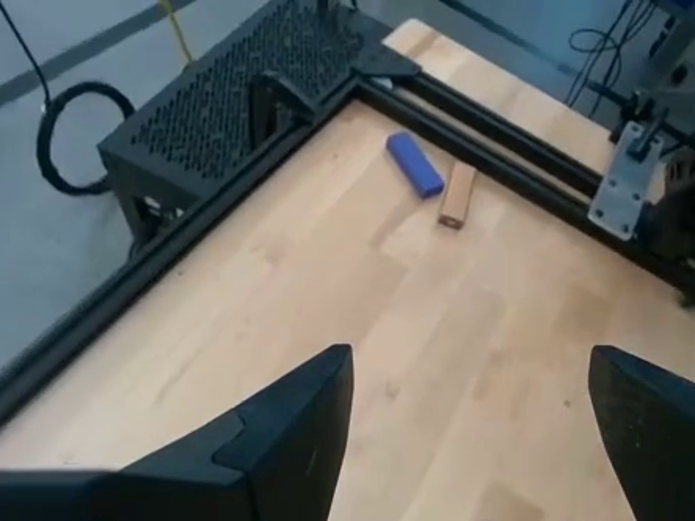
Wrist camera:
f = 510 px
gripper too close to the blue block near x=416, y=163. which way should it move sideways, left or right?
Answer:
right
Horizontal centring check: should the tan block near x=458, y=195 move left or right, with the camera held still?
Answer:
left
